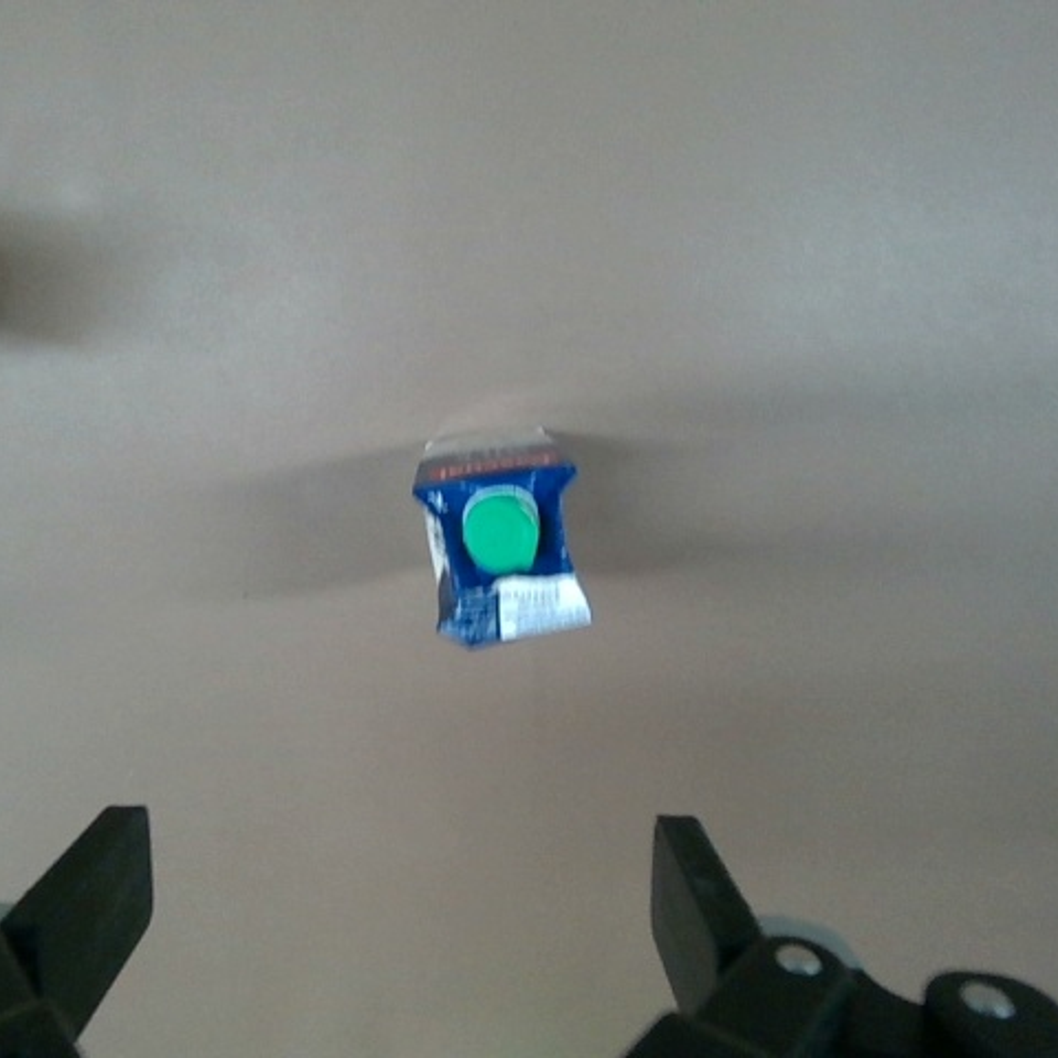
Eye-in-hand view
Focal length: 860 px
Question: Wider than 5 cm? I mean the green cap.
Answer: no

